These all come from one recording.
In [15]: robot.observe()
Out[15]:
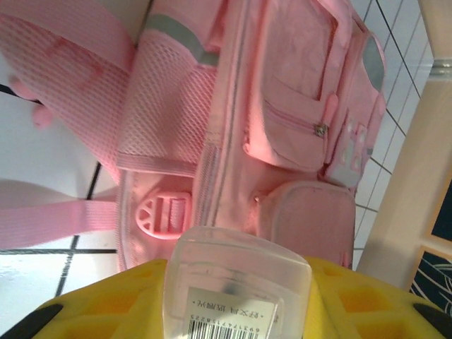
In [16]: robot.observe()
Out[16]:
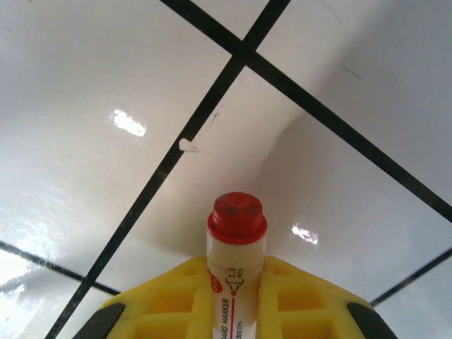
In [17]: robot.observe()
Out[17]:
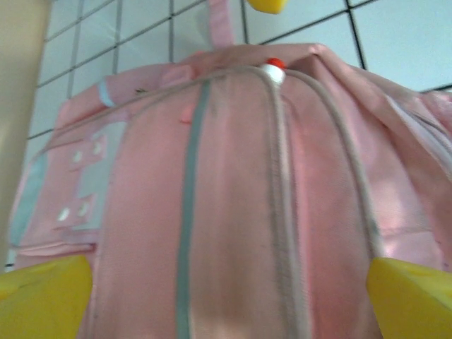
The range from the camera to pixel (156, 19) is 15.0in.
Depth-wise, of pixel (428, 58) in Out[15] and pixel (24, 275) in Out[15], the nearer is pixel (24, 275) in Out[15].
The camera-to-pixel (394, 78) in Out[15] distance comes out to 21.4in.
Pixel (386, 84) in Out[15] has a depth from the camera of 20.6in.
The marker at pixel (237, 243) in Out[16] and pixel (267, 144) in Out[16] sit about 1.1in from each other.
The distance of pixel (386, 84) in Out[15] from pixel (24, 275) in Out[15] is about 23.7in.
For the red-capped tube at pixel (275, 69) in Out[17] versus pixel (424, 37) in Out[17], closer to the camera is the red-capped tube at pixel (275, 69) in Out[17].
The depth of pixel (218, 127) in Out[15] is 7.3in.
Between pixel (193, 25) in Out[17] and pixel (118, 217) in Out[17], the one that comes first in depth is pixel (118, 217) in Out[17].
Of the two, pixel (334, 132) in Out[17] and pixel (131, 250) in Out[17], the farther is pixel (131, 250) in Out[17].
